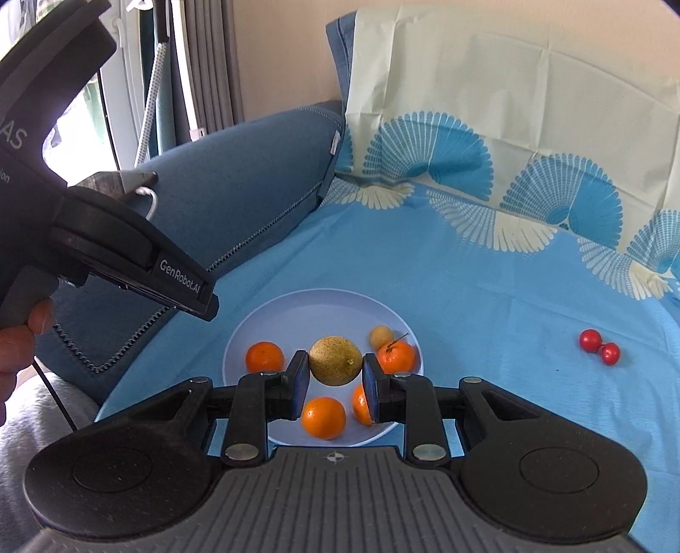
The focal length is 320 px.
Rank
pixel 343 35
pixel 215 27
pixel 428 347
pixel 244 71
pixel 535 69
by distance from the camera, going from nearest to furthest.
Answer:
1. pixel 428 347
2. pixel 535 69
3. pixel 343 35
4. pixel 215 27
5. pixel 244 71

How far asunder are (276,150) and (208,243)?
0.207 metres

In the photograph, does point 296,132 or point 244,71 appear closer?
point 296,132

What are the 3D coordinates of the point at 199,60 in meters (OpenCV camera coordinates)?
(-0.405, -0.665, 0.704)

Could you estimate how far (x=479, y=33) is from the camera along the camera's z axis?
1.365ft

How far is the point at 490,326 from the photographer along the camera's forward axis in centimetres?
36.8

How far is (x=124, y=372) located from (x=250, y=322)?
0.155 meters

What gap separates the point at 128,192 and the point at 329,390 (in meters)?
0.301

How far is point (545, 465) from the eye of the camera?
0.149 ft

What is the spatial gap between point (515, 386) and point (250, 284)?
0.346 metres

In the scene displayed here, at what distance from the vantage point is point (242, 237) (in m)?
0.444

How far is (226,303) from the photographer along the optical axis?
0.378 metres

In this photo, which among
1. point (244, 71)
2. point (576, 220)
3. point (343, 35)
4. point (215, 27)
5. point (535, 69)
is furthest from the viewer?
point (244, 71)

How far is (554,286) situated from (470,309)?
168 millimetres

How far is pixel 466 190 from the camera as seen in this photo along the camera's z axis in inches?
22.54

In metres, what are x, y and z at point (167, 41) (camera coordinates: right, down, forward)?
(-0.406, -0.584, 0.510)

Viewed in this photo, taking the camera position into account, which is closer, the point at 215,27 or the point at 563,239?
the point at 563,239

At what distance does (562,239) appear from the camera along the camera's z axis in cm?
47.0

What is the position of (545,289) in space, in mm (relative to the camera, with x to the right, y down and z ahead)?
(316, 6, 410)

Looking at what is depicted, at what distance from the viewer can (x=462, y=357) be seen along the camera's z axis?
1.098 ft

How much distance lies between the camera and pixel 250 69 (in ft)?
2.748

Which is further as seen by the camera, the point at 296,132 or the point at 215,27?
the point at 215,27

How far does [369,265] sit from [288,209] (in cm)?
18.0
